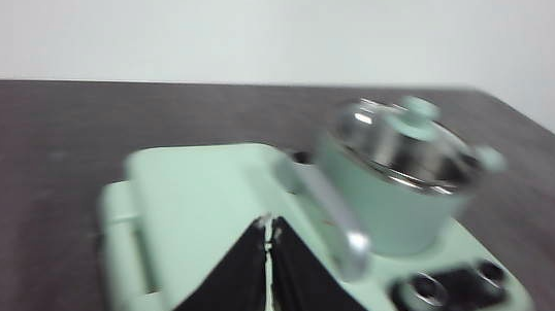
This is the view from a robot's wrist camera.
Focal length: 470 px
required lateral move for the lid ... right
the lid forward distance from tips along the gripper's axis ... 328 mm
